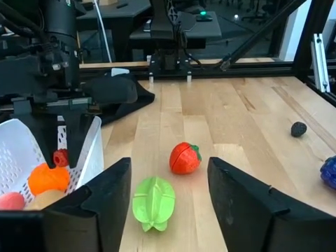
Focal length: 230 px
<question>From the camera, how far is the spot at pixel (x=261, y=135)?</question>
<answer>42.6 cm</answer>
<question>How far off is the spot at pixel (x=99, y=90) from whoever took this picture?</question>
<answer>24.6 cm</answer>
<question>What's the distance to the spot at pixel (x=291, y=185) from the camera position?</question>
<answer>32.4 cm</answer>
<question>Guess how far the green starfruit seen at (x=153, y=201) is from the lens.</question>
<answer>25.0 cm</answer>
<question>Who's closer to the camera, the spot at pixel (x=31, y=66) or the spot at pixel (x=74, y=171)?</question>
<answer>the spot at pixel (x=31, y=66)</answer>
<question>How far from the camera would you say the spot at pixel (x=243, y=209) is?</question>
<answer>7.5 cm</answer>
